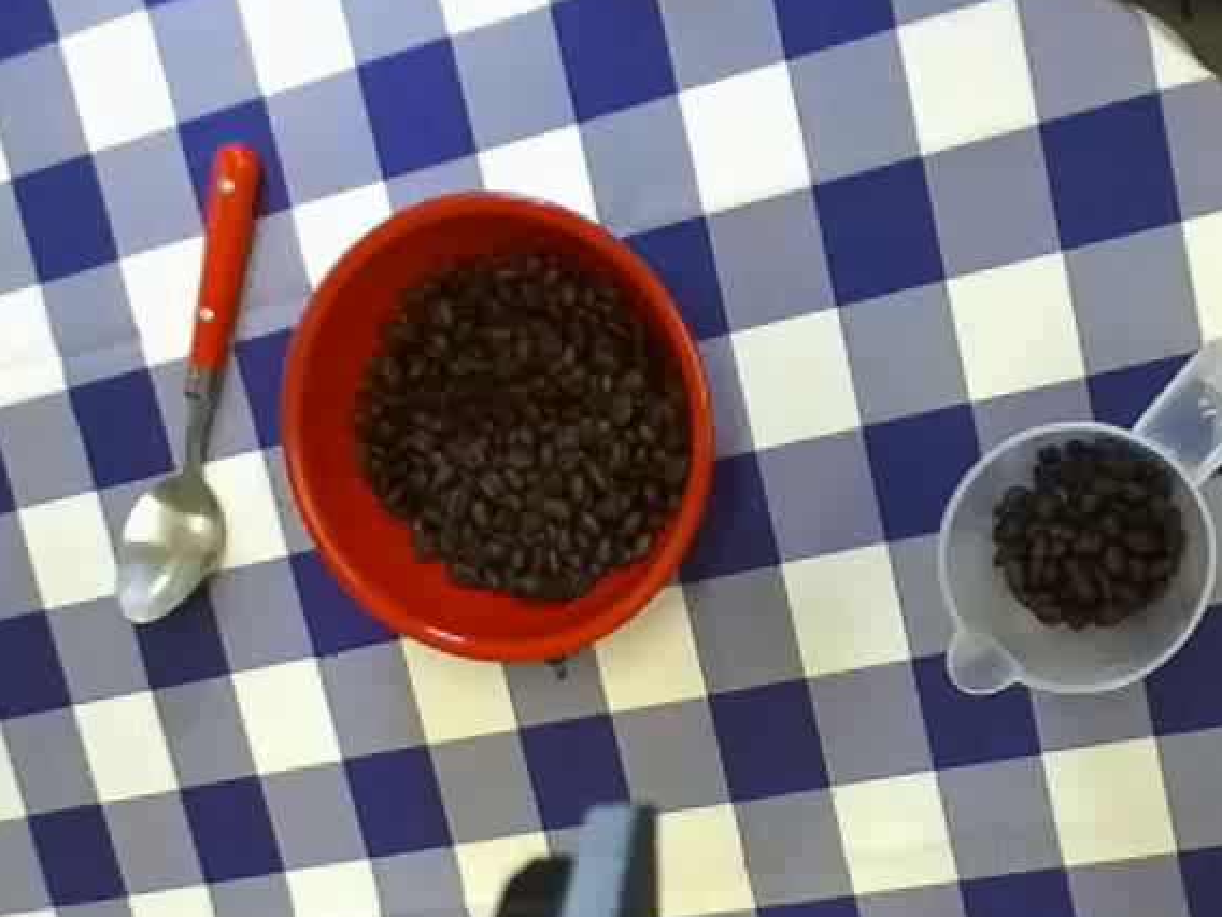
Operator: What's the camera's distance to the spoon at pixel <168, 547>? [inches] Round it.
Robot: 26 in
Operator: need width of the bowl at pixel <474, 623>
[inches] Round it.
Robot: 6 in
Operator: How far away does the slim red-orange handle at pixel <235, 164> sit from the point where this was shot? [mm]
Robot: 606 mm
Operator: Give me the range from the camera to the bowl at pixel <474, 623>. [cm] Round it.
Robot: 58 cm
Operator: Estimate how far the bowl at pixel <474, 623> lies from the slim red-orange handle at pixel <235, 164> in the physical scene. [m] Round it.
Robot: 0.20 m
